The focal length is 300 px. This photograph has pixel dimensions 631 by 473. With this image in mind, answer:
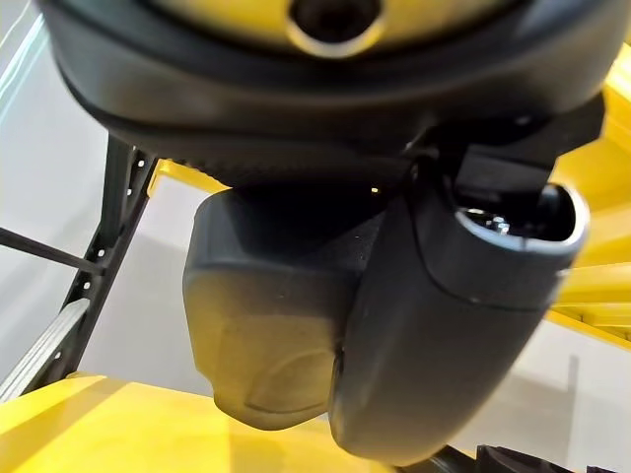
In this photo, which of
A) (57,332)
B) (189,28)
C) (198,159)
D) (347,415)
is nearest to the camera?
(189,28)

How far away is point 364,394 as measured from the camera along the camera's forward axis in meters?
0.08

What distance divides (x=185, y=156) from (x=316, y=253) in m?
0.04

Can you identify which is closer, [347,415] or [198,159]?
[198,159]

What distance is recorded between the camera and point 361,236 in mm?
81

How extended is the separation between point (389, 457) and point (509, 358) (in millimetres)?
52

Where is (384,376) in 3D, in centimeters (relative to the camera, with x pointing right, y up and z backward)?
(1.4, -3.0, -7.3)

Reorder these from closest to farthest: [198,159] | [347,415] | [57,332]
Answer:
[198,159]
[347,415]
[57,332]

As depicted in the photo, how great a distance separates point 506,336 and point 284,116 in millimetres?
61

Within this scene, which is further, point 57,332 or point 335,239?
point 57,332

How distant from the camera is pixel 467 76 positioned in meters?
0.04

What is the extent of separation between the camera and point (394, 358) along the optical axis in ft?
0.23

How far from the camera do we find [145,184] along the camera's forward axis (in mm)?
544

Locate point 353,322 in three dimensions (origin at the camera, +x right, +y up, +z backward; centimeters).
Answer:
(0.7, -1.8, -7.8)

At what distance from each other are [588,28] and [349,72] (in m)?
0.03

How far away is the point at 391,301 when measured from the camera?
66 millimetres

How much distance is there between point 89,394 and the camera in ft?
1.32

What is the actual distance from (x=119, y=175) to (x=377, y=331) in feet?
1.79

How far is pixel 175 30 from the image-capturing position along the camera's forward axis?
0.134 feet

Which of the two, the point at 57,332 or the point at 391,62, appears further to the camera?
the point at 57,332

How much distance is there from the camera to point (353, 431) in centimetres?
8.7

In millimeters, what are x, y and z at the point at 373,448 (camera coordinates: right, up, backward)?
(14, -58, -90)
